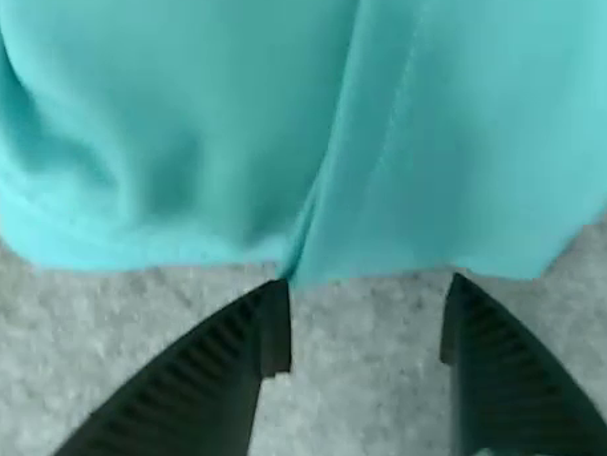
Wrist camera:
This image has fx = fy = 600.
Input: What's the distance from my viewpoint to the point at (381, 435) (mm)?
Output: Around 189 mm.
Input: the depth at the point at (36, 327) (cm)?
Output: 18.0 cm, roughly.
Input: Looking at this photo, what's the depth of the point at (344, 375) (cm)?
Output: That's 18.2 cm.
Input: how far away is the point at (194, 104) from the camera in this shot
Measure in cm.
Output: Depth: 13.4 cm.
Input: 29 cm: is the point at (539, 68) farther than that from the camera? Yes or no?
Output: No
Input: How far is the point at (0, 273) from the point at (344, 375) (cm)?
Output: Around 10.3 cm, point to point.
